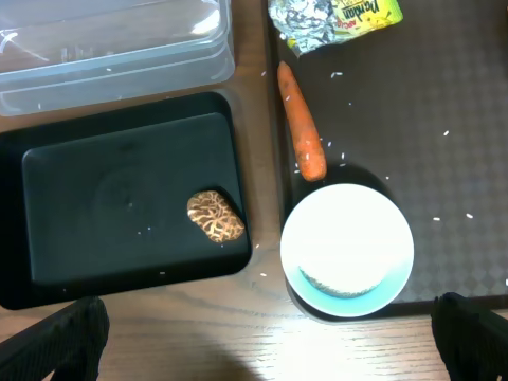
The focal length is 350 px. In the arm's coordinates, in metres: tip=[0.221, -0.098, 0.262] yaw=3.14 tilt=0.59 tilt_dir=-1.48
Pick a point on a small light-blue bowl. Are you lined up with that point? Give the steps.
Small light-blue bowl: at (347, 249)
Spot straight below the gripper: (283, 258)
Gap right in the image ≈ 0.064 m
Gap up in the image ≈ 0.007 m
Image right, in the arm's axes = (cos(yaw), sin(yaw)) = (cos(3.14), sin(3.14)) = (-1.000, 0.002)
Image up, in the arm's axes = (-sin(yaw), cos(yaw)) = (-0.002, -1.000)
Move = gap right × image right + gap up × image up = 0.064 × (-1.000, 0.002) + 0.007 × (-0.002, -1.000) = (-0.064, -0.007) m
Target = tip + move = (0.221, -0.098) + (-0.064, -0.007) = (0.157, -0.105) m
Length of the move = √((-0.064)² + (-0.007)²) = 0.064 m
Lined up (within 0.02 m)? 0.064 ≥ 0.02, so no
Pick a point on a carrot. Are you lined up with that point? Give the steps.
Carrot: at (302, 122)
Spot straight below the gripper: (283, 258)
Gap right in the image ≈ 0.019 m
Gap up in the image ≈ 0.136 m
Image right, in the arm's axes = (cos(yaw), sin(yaw)) = (cos(3.14), sin(3.14)) = (-1.000, 0.002)
Image up, in the arm's axes = (-sin(yaw), cos(yaw)) = (-0.002, -1.000)
Move = gap right × image right + gap up × image up = 0.019 × (-1.000, 0.002) + 0.136 × (-0.002, -1.000) = (-0.019, -0.136) m
Target = tip + move = (0.221, -0.098) + (-0.019, -0.136) = (0.202, -0.234) m
Length of the move = √((-0.019)² + (-0.136)²) = 0.137 m
Lined up (within 0.02 m)? 0.137 ≥ 0.02, so no
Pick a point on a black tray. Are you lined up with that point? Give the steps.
Black tray: at (56, 243)
Spot straight below the gripper: (283, 258)
Gap right in the image ≈ -0.256 m
Gap up in the image ≈ 0.010 m
Image right, in the arm's axes = (cos(yaw), sin(yaw)) = (cos(3.14), sin(3.14)) = (-1.000, 0.002)
Image up, in the arm's axes = (-sin(yaw), cos(yaw)) = (-0.002, -1.000)
Move = gap right × image right + gap up × image up = -0.256 × (-1.000, 0.002) + 0.010 × (-0.002, -1.000) = (0.256, -0.011) m
Target = tip + move = (0.221, -0.098) + (0.256, -0.011) = (0.477, -0.109) m
Length of the move = √(0.256² + (-0.011)²) = 0.256 m
Lined up (within 0.02 m)? 0.256 ≥ 0.02, so no
